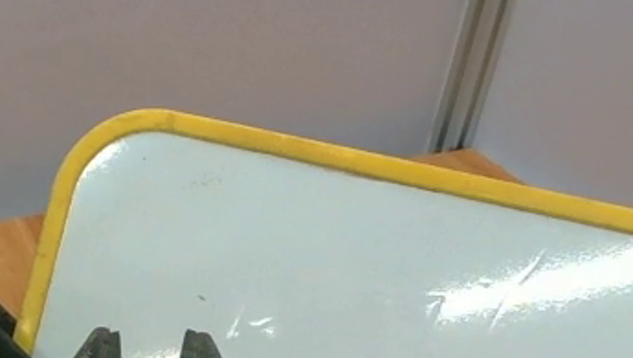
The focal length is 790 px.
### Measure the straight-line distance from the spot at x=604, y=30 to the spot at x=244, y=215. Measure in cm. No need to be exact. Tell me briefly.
approx 61 centimetres

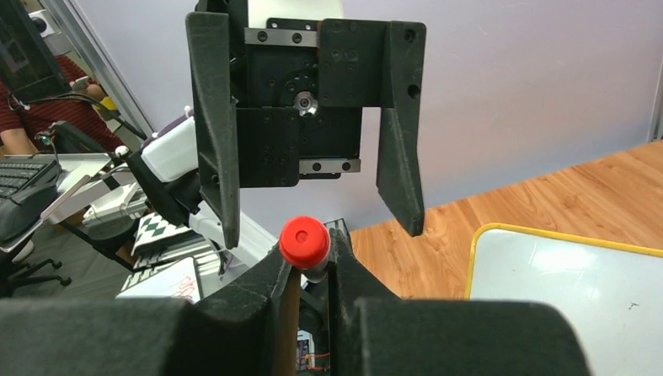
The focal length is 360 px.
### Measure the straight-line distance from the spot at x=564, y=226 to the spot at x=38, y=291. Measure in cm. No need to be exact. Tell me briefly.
approx 328 centimetres

